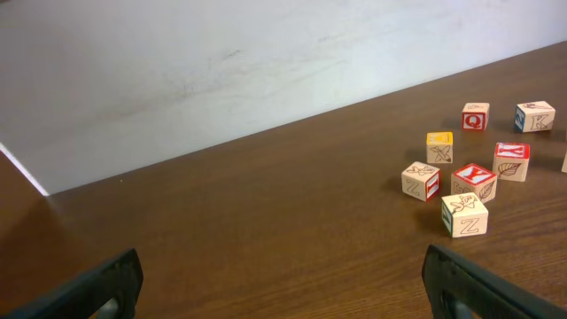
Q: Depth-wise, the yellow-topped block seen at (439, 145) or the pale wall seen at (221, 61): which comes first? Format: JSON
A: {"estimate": "yellow-topped block"}
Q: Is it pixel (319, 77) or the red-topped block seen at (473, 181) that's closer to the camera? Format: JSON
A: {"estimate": "red-topped block seen at (473, 181)"}
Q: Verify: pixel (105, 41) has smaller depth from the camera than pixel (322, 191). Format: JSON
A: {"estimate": false}
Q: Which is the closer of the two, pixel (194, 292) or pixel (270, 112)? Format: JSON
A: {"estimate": "pixel (194, 292)"}
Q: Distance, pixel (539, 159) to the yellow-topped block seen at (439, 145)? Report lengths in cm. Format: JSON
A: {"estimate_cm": 11.0}
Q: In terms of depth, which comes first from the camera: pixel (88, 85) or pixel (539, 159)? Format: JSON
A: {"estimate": "pixel (539, 159)"}
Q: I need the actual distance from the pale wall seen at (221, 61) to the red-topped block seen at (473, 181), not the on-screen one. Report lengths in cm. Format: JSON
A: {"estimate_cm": 47.2}
